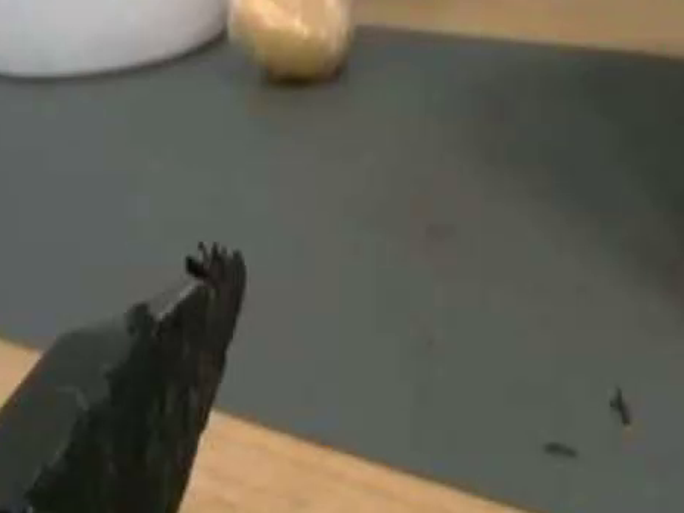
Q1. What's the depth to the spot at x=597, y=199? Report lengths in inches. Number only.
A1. 13.3

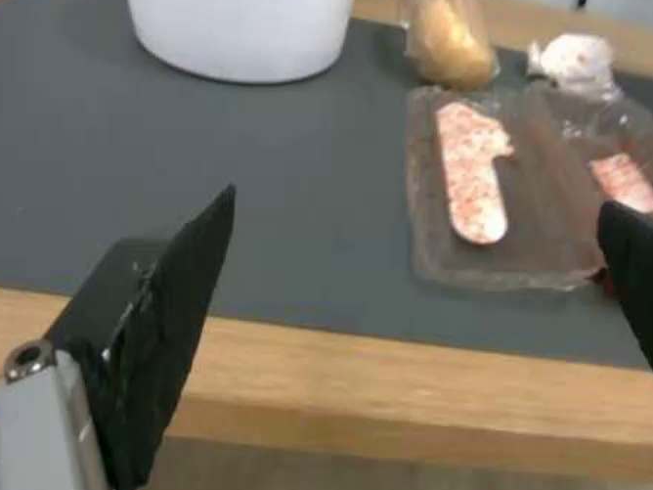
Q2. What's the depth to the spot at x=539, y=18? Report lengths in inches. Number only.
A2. 26.4

